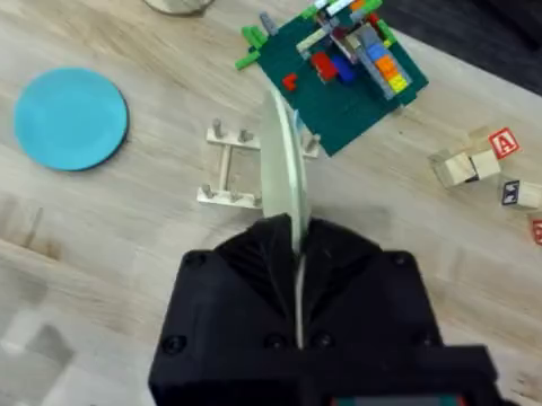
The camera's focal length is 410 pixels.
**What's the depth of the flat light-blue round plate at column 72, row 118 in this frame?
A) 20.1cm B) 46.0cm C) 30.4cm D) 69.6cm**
B)

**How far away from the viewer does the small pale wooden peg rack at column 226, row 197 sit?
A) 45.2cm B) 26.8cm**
A)

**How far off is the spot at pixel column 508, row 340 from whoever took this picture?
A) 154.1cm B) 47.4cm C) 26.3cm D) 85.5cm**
B)

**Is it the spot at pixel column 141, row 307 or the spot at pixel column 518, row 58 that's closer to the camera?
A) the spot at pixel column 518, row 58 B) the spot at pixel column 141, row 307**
B)

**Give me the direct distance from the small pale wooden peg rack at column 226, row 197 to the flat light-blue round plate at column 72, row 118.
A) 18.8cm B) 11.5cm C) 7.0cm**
A)

